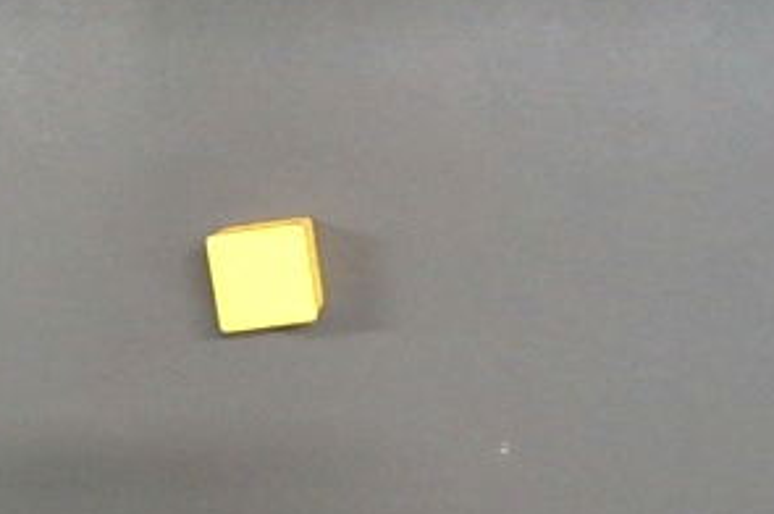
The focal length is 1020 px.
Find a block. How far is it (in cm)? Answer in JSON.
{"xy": [263, 263], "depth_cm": 51.5}
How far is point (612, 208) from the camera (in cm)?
54.6
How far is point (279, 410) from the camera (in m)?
0.581
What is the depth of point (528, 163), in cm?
54.5
